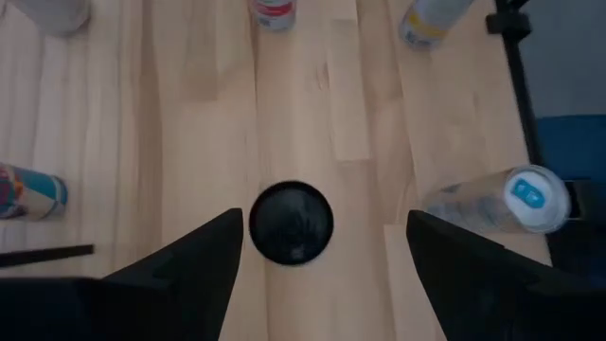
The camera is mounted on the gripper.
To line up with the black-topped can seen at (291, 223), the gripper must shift left.
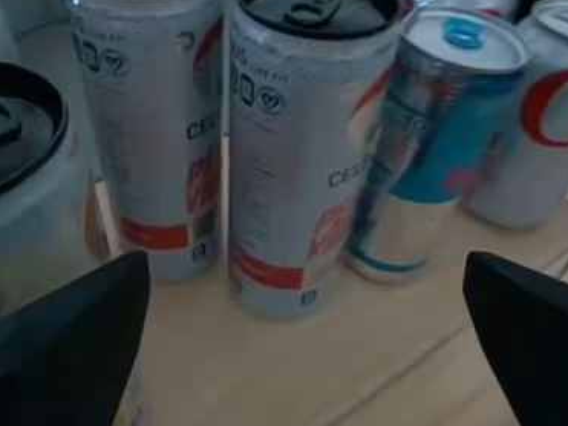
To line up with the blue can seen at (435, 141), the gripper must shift right.
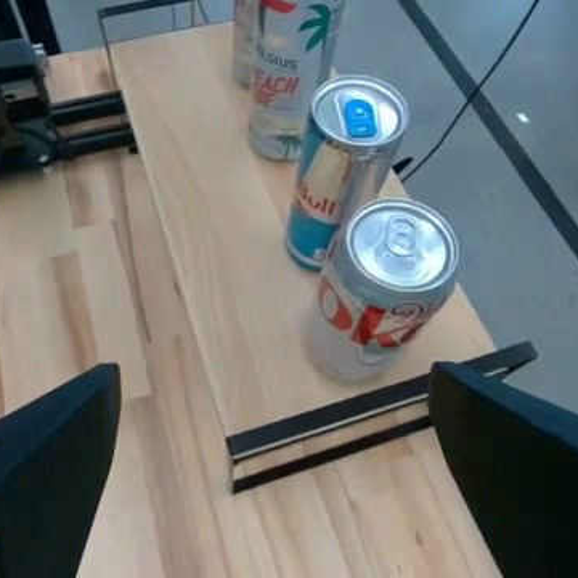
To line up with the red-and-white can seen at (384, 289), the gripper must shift right.
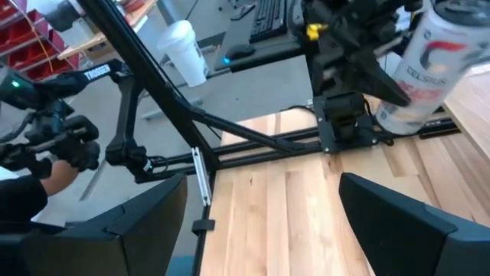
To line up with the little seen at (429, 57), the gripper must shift right.
